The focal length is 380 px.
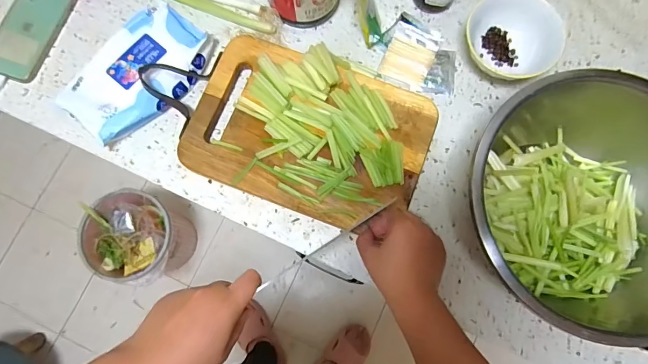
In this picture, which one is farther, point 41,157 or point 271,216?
point 41,157

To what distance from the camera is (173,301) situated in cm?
33.6

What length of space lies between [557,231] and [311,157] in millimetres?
303

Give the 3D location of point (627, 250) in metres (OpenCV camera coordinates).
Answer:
(0.358, 0.081, 0.433)

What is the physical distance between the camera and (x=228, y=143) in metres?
0.496

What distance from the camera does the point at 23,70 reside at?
1.781 feet

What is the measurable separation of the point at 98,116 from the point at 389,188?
15.06 inches

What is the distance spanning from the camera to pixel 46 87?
53.9 cm

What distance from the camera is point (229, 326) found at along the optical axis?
32.9cm

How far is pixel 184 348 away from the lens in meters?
0.310

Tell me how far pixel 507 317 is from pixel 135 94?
552mm

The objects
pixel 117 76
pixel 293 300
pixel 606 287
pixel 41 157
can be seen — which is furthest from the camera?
pixel 41 157

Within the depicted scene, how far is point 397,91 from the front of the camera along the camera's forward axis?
503 mm

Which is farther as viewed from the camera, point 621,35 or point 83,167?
point 83,167

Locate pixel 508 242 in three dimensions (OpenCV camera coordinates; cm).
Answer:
(22.3, 7.3, 44.9)

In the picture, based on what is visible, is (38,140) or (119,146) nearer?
(119,146)

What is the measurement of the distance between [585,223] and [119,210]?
1021mm

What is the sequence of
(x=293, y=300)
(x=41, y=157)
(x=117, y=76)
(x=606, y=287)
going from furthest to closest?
(x=41, y=157), (x=293, y=300), (x=117, y=76), (x=606, y=287)

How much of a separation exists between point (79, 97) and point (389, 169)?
1.361 ft

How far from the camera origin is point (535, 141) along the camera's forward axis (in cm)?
50.5

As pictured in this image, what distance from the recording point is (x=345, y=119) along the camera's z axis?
1.581 feet

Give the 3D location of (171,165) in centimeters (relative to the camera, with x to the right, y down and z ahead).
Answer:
(-20.2, -2.1, 50.8)

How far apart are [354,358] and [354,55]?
0.965 meters
